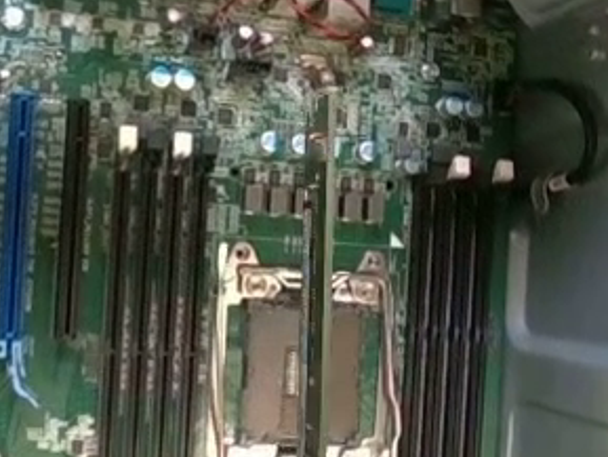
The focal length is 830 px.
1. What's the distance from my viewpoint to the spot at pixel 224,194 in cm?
33.1 centimetres
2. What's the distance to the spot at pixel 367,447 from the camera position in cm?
34.4 centimetres
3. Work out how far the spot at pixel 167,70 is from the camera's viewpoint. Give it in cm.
31.7 centimetres
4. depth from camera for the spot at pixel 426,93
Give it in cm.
36.1 centimetres
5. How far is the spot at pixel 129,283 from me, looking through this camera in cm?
31.6 centimetres
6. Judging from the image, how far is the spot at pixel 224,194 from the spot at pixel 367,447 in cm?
12.0 centimetres
